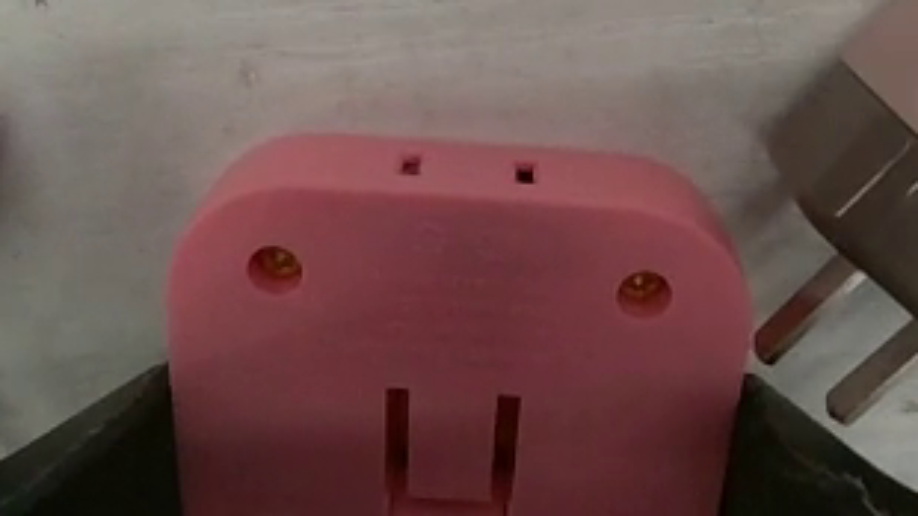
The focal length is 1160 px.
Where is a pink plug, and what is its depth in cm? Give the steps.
Position in the image: (454, 360)
Opposite edges: (177, 392), (729, 429)
Size in pixels = sqrt((729 - 177)^2 + (429 - 392)^2) = 553 px
Real size ≈ 6.3 cm
Distance from the camera = focal length * real size / size in pixels = 1160 * 6.3 / 553 = 13.2 cm
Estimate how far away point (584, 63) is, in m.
0.131
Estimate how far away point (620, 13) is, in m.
0.128
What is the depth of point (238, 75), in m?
0.132
